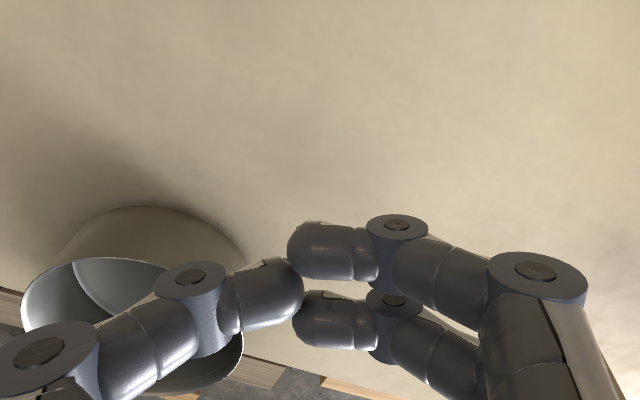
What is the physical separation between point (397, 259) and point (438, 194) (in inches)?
4.29

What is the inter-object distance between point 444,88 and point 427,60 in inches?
0.58

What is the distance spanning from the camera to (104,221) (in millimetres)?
181

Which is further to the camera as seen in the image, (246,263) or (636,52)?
(246,263)

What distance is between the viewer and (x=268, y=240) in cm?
20.5

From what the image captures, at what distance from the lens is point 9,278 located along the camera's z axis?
8.56 inches

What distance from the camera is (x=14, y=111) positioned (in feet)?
0.538

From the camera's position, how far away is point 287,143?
0.174m

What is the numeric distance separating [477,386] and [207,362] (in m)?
0.176

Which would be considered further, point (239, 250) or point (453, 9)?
point (239, 250)

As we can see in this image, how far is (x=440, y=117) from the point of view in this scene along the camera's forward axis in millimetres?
169

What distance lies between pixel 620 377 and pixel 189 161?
0.337 meters

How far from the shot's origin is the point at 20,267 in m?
0.213

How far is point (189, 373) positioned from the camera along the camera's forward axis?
0.218m

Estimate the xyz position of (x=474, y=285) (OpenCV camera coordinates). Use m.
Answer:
(0.032, 0.017, 0.077)

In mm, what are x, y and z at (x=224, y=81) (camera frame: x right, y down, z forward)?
(-40, -50, 159)

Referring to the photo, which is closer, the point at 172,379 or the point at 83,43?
the point at 83,43

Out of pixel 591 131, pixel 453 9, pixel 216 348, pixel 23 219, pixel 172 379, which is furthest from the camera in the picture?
pixel 172 379

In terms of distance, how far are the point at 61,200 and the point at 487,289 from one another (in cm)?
19.9

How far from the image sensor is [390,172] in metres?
0.183

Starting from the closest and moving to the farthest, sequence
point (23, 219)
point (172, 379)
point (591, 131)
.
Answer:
point (591, 131), point (23, 219), point (172, 379)

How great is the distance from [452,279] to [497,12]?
117 millimetres

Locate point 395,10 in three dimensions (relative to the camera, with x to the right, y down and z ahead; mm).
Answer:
(29, -72, 145)
